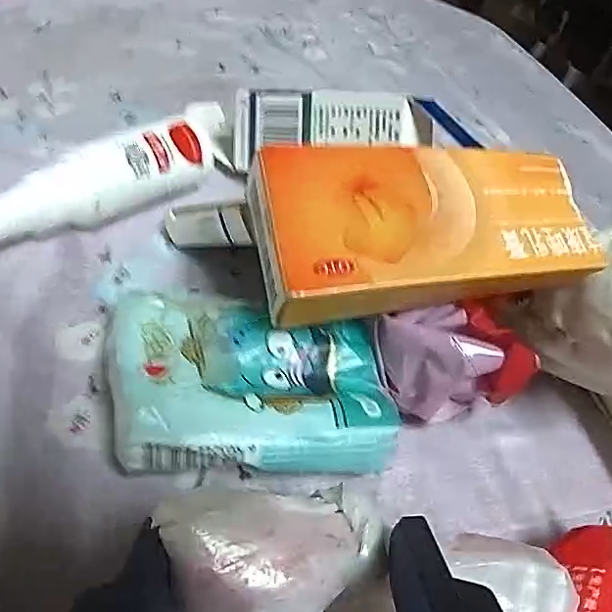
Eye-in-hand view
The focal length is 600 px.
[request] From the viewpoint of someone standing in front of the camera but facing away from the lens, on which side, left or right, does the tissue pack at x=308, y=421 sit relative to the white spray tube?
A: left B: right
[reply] B: right
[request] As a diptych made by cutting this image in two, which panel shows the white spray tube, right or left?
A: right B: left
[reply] B: left
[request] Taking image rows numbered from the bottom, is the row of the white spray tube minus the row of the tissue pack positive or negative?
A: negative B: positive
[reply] B: positive
